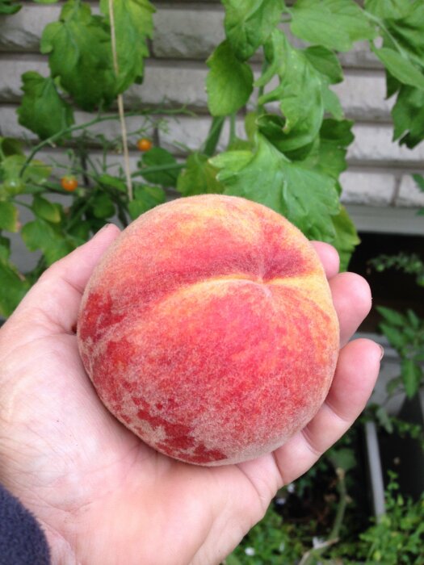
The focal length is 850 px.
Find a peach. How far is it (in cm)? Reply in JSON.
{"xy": [211, 330], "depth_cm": 28.3}
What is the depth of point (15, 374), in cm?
32.5
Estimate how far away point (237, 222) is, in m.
0.306
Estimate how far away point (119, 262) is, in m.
0.303
